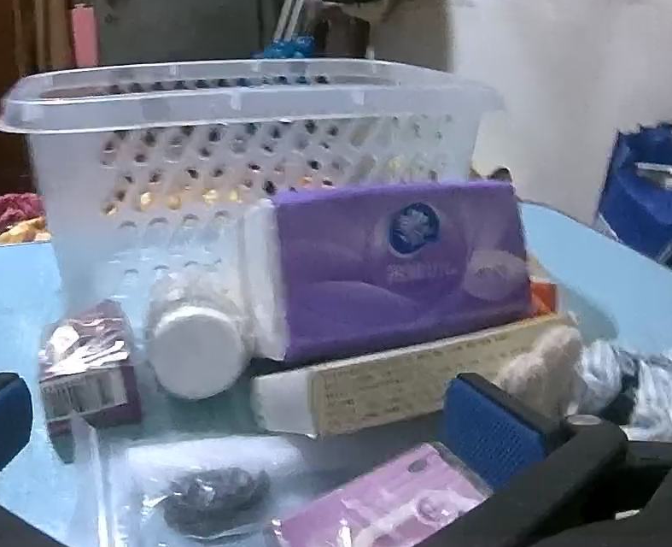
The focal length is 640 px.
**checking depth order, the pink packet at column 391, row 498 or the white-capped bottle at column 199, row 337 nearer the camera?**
The pink packet

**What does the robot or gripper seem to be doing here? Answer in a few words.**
Sorting items near a basket

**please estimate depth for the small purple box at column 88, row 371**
24.2 cm

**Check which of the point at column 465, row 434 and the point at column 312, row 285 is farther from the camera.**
The point at column 312, row 285

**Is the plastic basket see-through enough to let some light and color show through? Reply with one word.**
Yes

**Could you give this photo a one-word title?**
Clutter

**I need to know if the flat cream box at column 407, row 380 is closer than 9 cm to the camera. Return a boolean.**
False

